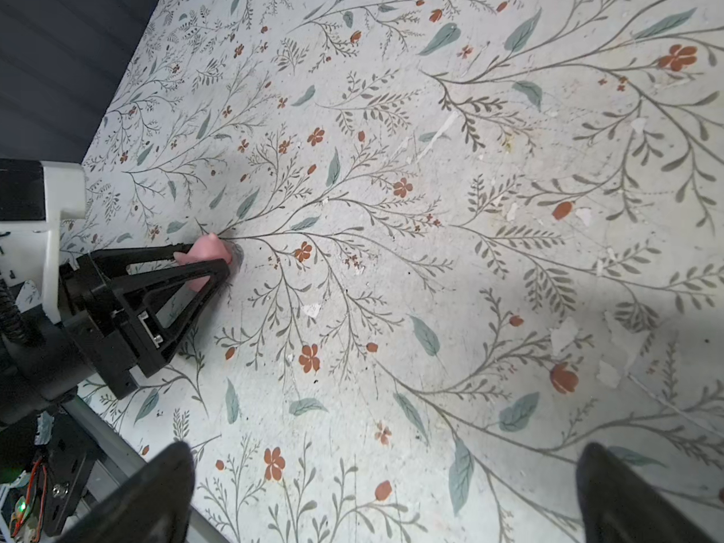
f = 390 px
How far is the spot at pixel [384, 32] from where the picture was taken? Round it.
12 inches from the camera.
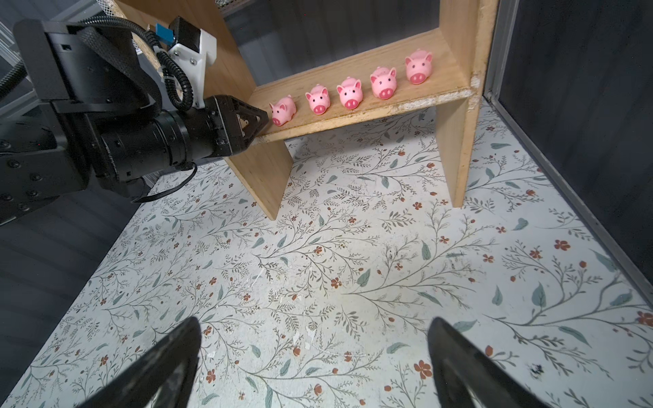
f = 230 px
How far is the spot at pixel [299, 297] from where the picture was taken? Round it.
16 inches from the camera.
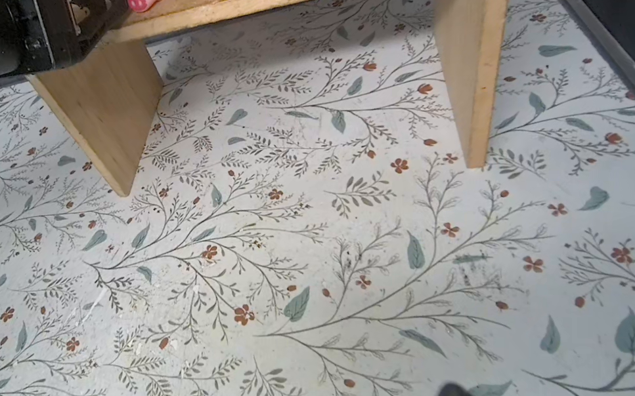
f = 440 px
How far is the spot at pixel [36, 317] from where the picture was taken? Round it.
17 inches from the camera.
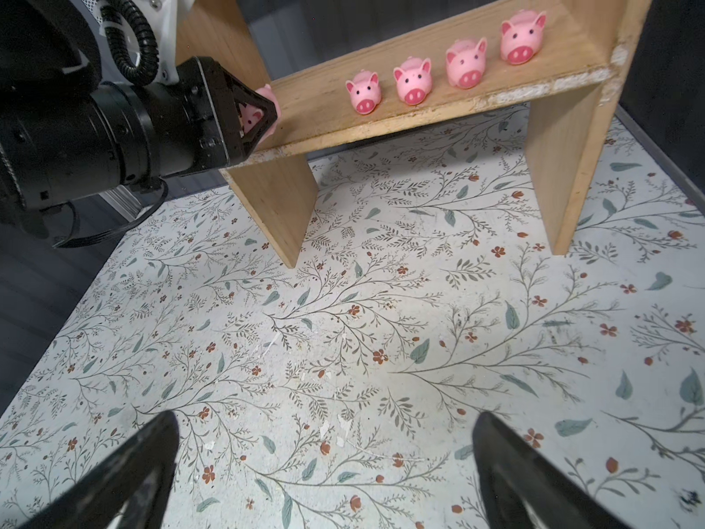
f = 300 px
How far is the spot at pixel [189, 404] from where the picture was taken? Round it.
16 inches from the camera.
